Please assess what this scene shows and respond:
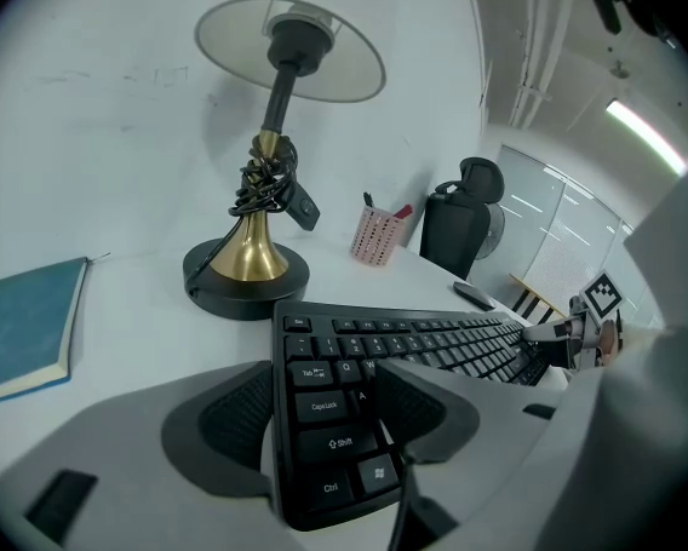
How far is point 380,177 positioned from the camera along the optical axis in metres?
0.463

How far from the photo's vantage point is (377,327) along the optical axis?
12.8 cm

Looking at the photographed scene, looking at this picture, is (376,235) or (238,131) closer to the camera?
(238,131)

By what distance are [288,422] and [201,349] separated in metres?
0.079

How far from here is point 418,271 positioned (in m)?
0.411

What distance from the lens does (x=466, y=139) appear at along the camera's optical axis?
3.745 ft

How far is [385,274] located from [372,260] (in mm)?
35

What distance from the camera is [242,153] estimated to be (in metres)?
0.183

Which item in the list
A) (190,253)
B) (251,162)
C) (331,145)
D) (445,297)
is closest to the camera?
(251,162)

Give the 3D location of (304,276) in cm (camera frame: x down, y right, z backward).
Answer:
(0.1, -4.1, -18.7)

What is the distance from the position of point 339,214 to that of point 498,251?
2.995 m

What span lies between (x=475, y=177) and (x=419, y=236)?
57.1 cm

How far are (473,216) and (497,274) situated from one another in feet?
8.539

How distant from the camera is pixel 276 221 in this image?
0.284 meters

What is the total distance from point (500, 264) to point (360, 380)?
126.93 inches

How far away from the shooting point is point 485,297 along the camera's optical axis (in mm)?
357

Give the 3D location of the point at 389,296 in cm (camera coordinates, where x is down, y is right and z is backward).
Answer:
(3.0, 6.6, -26.1)

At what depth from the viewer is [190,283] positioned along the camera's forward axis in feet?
0.387

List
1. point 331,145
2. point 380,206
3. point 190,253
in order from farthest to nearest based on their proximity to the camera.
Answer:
point 380,206, point 331,145, point 190,253

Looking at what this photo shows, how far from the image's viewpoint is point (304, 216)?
6.96 inches

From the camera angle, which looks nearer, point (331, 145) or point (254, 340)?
point (254, 340)

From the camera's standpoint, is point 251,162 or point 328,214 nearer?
point 251,162

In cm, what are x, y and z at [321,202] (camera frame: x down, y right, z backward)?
(-14.4, -4.3, -34.2)
